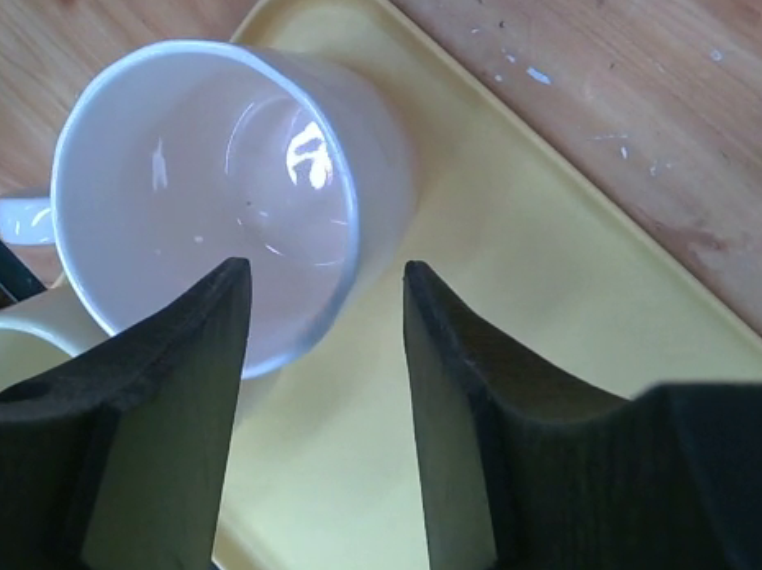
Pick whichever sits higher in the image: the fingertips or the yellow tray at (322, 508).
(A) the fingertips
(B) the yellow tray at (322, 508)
(A) the fingertips
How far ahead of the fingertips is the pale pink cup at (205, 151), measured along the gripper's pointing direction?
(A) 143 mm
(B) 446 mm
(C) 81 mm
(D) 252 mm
(C) 81 mm
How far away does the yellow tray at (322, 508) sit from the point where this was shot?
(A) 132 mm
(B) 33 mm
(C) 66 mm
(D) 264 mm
(D) 264 mm
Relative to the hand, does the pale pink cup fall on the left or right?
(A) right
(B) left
(B) left
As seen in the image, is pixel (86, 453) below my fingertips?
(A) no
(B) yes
(B) yes
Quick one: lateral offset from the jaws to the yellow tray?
Left by 6 mm
